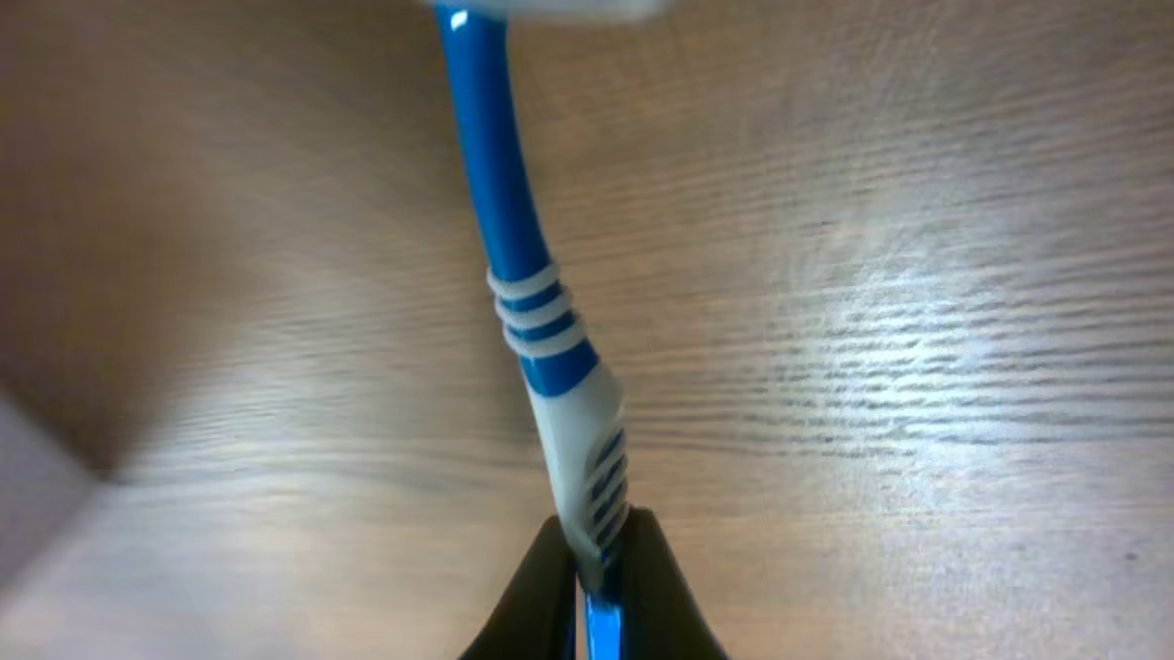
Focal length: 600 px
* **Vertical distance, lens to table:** 0.12 metres.
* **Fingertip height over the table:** 0.06 metres.
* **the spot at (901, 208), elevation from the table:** 0.00 metres.
